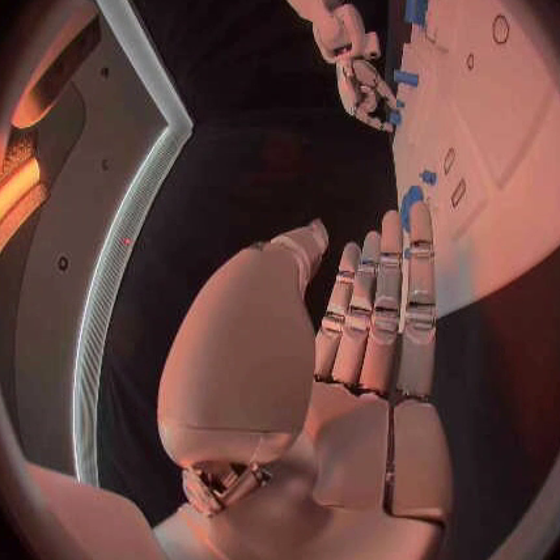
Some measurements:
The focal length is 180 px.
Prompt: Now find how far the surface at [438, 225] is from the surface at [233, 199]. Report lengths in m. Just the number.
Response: 0.978

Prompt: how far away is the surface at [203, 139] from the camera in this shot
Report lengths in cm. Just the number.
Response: 136.2

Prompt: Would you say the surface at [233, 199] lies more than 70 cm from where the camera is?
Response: Yep.

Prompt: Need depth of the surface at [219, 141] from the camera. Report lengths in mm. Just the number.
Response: 1236

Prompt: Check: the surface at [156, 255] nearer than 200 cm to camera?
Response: Yep.

